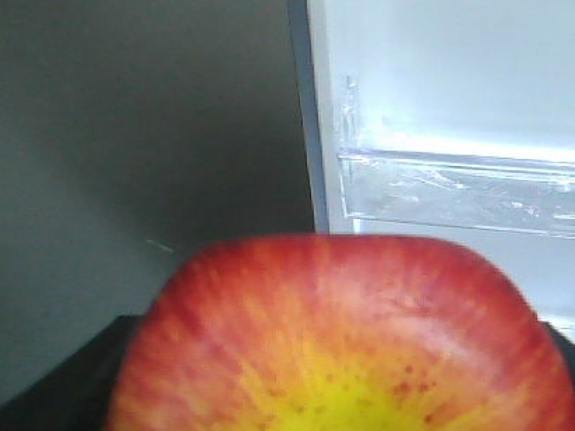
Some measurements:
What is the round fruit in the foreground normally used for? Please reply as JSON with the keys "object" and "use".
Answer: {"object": "apple", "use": "eating"}
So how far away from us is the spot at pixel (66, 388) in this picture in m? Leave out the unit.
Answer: 0.09
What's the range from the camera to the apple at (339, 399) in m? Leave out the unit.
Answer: 0.09
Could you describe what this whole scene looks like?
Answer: A red and yellow apple fills the bottom of the view, with dark shapes at its sides that look like parts of a gripper. Behind it, the left side is a plain dark grey surface, and the right side is a bright white area with a clear, shiny shelf or bin.
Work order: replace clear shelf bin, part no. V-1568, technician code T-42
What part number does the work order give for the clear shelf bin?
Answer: V-1568
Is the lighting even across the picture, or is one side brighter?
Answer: The right side is brighter
